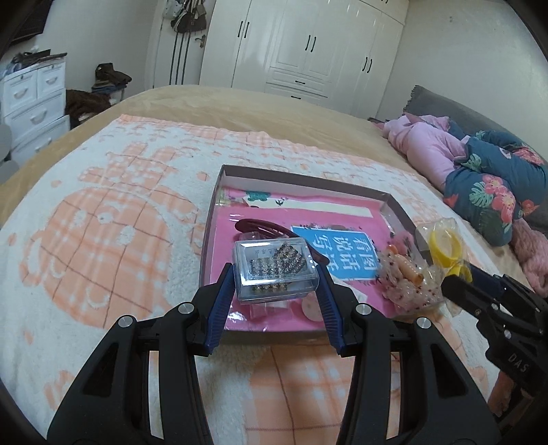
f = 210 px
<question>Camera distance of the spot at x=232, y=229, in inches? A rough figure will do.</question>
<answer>10 inches</answer>
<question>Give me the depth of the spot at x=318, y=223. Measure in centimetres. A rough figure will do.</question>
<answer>30 centimetres</answer>
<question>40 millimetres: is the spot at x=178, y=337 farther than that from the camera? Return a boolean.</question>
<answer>true</answer>
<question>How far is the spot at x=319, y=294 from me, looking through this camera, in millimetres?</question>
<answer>106 millimetres</answer>
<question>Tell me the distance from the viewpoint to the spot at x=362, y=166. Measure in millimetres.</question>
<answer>541 millimetres</answer>
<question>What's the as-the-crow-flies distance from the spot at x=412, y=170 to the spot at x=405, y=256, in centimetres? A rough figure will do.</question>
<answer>67 centimetres</answer>
